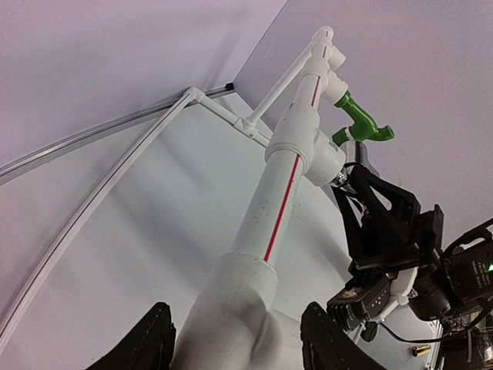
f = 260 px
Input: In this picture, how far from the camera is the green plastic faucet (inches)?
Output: 12.2 inches
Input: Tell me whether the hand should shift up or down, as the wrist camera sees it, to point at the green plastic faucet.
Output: up
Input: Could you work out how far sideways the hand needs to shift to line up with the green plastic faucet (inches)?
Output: right 6.3 inches
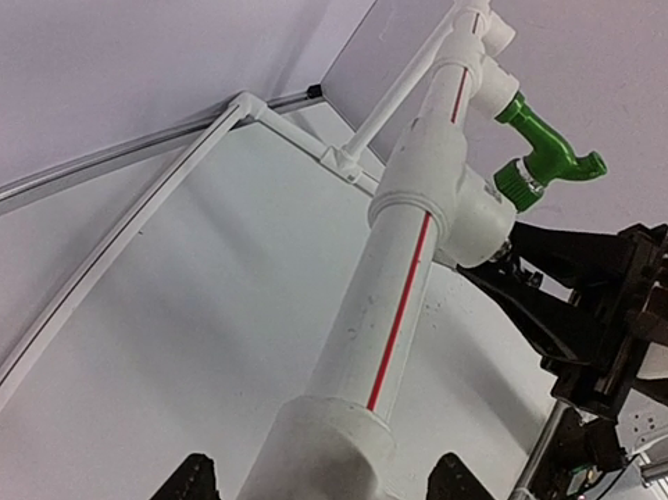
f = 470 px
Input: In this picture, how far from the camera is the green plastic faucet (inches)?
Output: 13.1 inches
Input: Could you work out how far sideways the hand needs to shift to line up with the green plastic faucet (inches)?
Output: right 5.7 inches
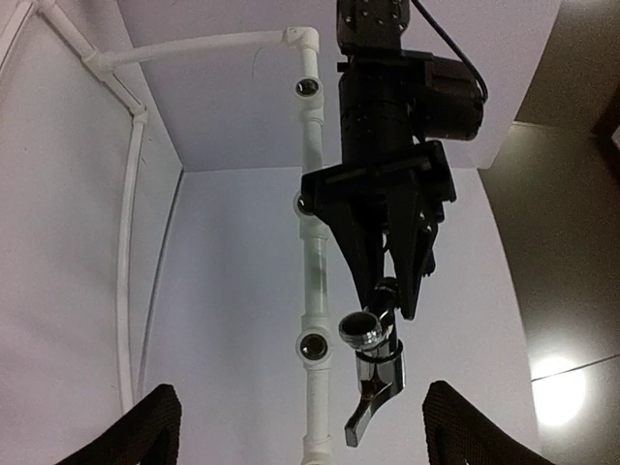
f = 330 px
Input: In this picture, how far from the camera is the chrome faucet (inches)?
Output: 5.8 inches
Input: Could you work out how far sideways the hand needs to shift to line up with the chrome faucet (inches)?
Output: right 1.1 inches
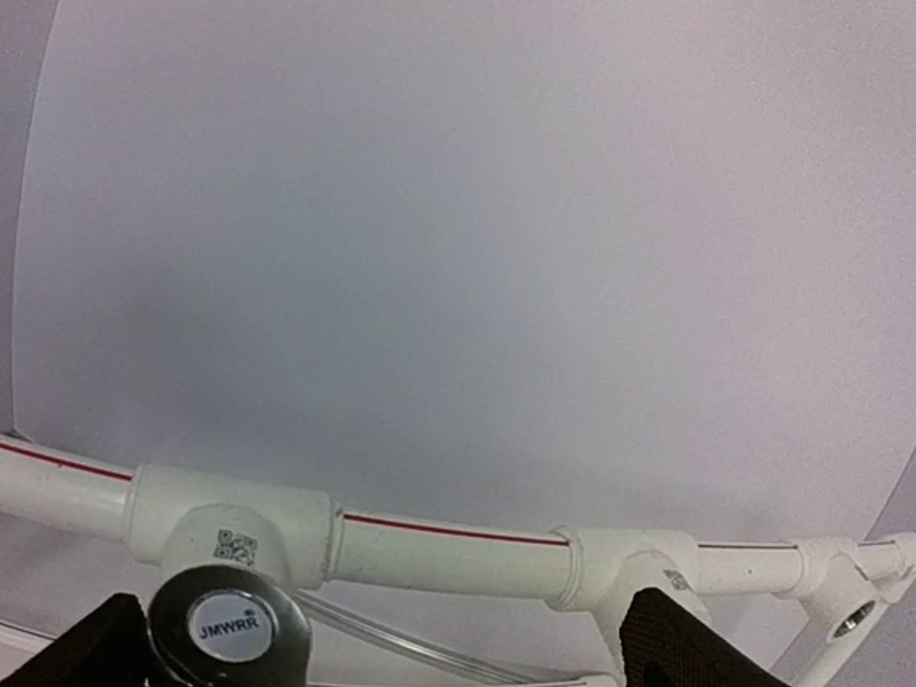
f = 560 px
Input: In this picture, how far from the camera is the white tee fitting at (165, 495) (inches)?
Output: 6.0 inches
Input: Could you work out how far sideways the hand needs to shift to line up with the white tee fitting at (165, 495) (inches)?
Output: left 2.7 inches
